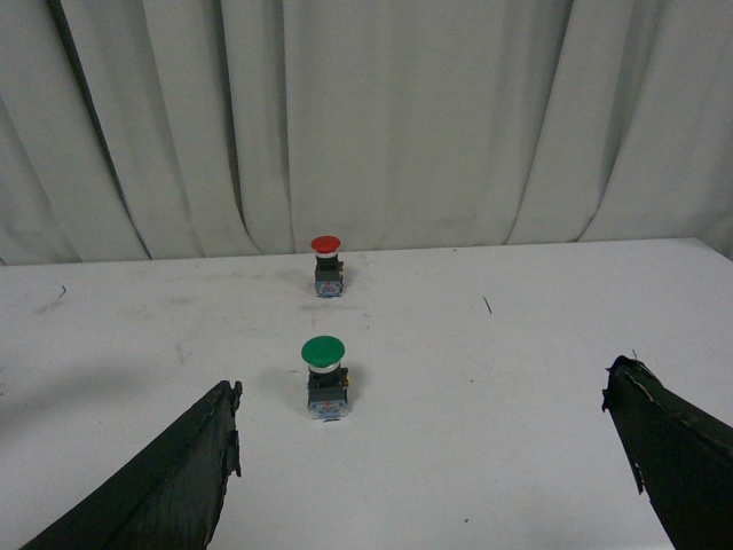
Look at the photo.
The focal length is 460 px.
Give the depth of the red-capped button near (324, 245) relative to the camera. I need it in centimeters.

58.3 centimeters

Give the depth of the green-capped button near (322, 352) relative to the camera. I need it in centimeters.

40.1 centimeters

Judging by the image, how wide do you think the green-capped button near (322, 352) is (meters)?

0.037 meters

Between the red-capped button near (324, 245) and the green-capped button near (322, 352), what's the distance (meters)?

0.212 meters

